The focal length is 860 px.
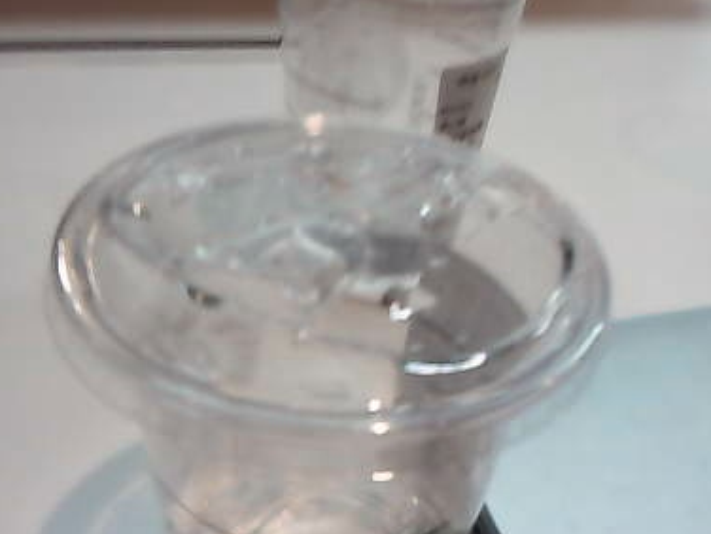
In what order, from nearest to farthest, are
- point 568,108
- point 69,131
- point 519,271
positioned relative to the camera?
point 519,271 → point 69,131 → point 568,108

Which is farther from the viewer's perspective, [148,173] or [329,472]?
[148,173]

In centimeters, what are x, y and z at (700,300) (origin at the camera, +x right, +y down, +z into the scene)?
(14.4, 1.4, 34.8)

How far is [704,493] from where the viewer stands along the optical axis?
22.9 centimetres

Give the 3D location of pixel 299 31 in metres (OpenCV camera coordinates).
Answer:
(-0.018, -0.077, 0.285)

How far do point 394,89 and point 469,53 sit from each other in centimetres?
2.7

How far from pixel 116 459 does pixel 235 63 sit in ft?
0.99

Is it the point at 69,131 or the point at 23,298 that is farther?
the point at 69,131

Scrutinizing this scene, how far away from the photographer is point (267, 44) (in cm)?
53.8

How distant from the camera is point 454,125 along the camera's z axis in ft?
0.97

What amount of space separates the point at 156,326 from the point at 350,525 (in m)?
0.05

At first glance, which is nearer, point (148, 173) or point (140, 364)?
point (140, 364)

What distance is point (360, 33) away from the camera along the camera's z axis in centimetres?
27.0

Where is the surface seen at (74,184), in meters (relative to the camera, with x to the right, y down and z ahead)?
(-0.120, -0.035, 0.383)

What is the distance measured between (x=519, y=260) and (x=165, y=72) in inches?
14.65

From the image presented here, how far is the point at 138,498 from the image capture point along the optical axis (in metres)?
0.25

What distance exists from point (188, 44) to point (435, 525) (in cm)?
42.9

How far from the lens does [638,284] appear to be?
35.4 centimetres

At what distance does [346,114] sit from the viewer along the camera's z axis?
29.1cm

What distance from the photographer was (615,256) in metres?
0.37

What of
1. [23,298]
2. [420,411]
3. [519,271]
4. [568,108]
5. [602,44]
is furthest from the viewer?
[602,44]

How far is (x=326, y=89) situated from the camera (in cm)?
28.9
